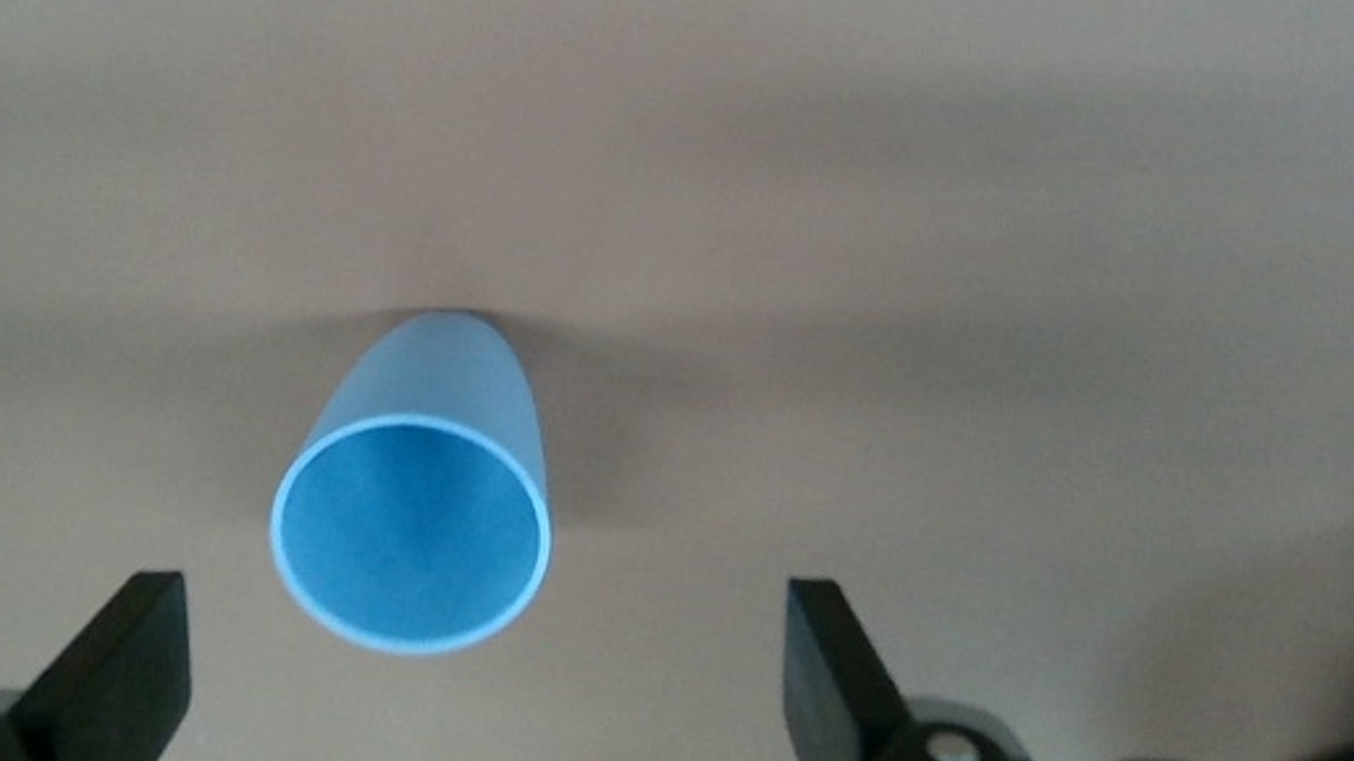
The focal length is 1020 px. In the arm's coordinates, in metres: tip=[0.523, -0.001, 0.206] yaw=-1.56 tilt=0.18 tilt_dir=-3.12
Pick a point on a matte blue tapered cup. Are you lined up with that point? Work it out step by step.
Matte blue tapered cup: pixel (413, 515)
Where the gripper would land: (524, 231)
Gap right in the image ≈ -0.037 m
Gap up in the image ≈ -0.084 m
Image right, in the arm's axes = (cos(yaw), sin(yaw)) = (cos(-1.56), sin(-1.56)) = (0.011, -1.000)
Image up, in the arm's axes = (-sin(yaw), cos(yaw)) = (1.000, 0.011)
Move = gap right · image right + gap up · image up = -0.037 · (0.011, -1.000) + (-0.084) · (1.000, 0.011) = (-0.084, 0.036) m
New position = tip + move = (0.523, -0.001) + (-0.084, 0.036) = (0.439, 0.035) m
Distance to move = √((-0.084)² + 0.036²) = 0.091 m
Lined up (within 0.02 m)? 0.091 ≥ 0.02, so no
